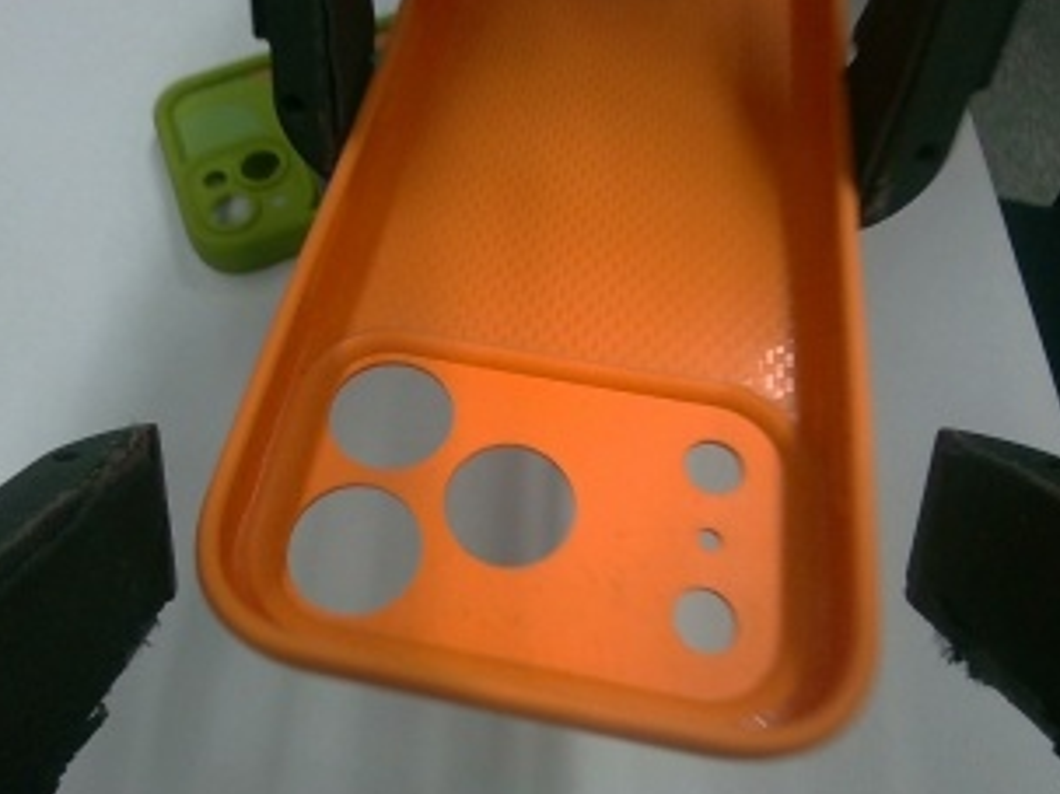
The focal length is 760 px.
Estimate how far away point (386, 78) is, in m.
0.12
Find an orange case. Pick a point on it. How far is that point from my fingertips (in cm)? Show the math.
Where the fingertips would meet: pixel (537, 452), depth ≈ 11.4 cm
Orange case: pixel (589, 239), depth ≈ 11.5 cm
Ahead = object depth - fingertip depth = 11.5 - 11.4 = 0.1 cm
Right of the fingertips ≈ 0.8 cm
Down from the fingertips ≈ -3.2 cm
Total distance = √(ahead² + right² + down²) = √(0.1² + 0.8² + (-3.2)²) = 3.3 cm
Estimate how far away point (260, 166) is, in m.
0.24
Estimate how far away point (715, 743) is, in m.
0.08
